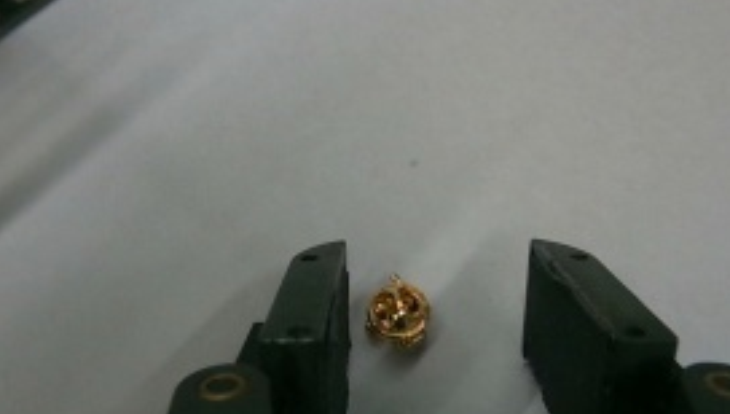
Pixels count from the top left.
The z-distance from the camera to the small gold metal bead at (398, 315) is 4.3 inches.
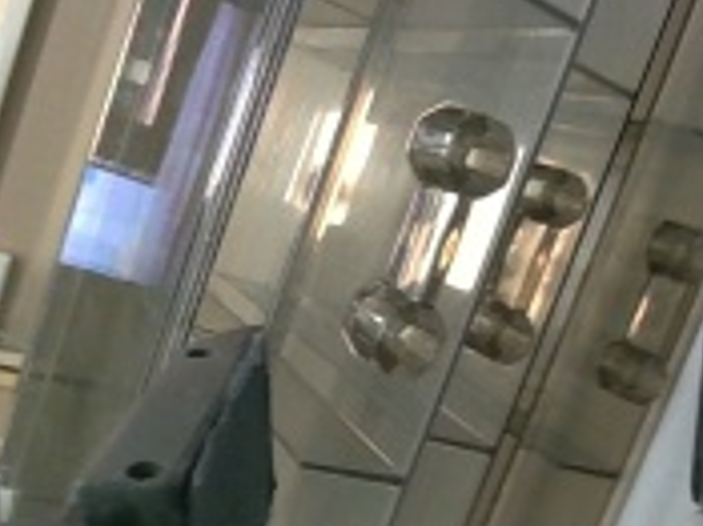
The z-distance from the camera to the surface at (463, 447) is 6.3 inches.
